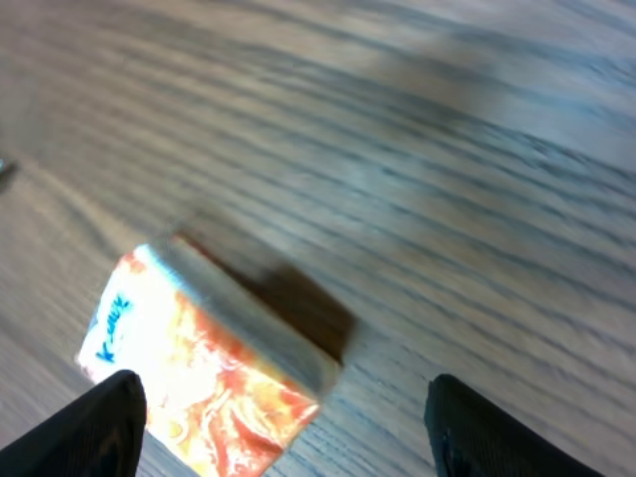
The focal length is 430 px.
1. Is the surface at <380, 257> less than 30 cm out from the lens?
Yes.
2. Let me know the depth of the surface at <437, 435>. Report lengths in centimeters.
Around 9.1 cm.
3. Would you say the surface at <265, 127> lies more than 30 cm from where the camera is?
No.
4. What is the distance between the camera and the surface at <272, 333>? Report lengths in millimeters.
Around 139 mm.
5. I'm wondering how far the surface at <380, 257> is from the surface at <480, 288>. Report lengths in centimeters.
Around 3.0 cm.
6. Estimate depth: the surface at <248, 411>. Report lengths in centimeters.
Around 12.8 cm.
